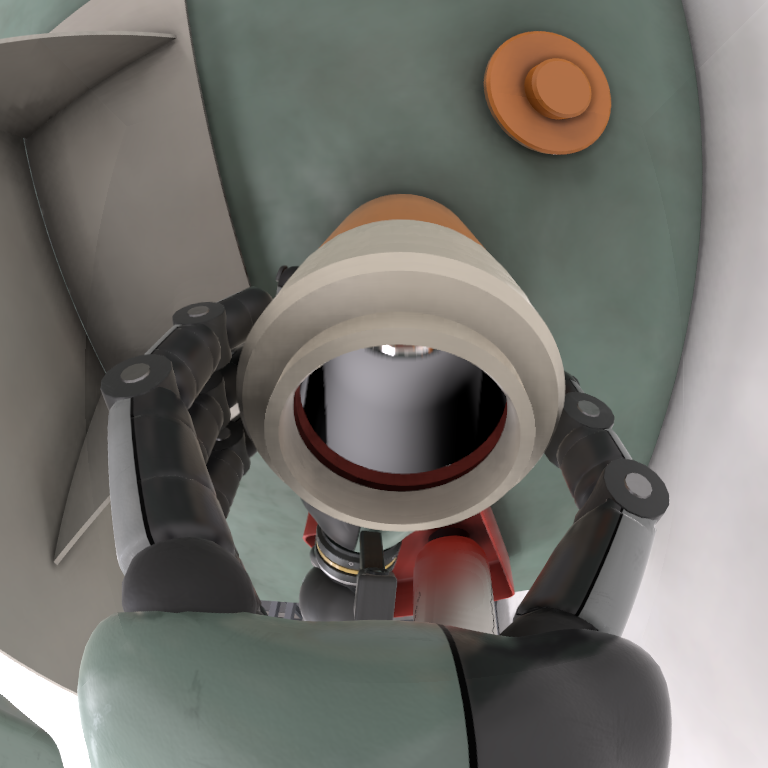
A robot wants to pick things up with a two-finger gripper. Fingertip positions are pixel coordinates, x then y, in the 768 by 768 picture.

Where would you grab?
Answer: [[509, 33], [574, 157]]

